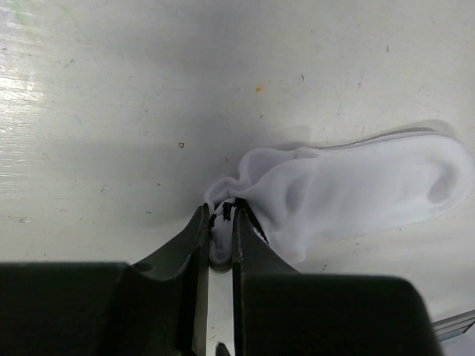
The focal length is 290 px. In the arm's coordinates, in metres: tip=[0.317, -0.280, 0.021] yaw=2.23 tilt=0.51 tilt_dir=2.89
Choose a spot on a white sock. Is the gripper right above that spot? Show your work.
White sock: at (309, 196)
Where the gripper would land: (222, 211)
Error right in the image ≈ 0.059 m
Error up in the image ≈ -0.012 m (measured in the arm's xy plane; from this camera angle, the point appears above the landing spot)
Image right, in the arm's axes = (cos(yaw), sin(yaw)) = (cos(2.23), sin(2.23)) = (-0.612, 0.790)
Image up, in the arm's axes = (-sin(yaw), cos(yaw)) = (-0.790, -0.612)
Move = error right · image right + error up · image up = 0.059 · (-0.612, 0.790) + (-0.012) · (-0.790, -0.612) = (-0.027, 0.054) m
Goal = tip + move = (0.317, -0.280) + (-0.027, 0.054) = (0.290, -0.226) m
Distance to move = √((-0.027)² + 0.054²) = 0.060 m
Lined up (within 0.02 m)? 0.060 ≥ 0.02, so no
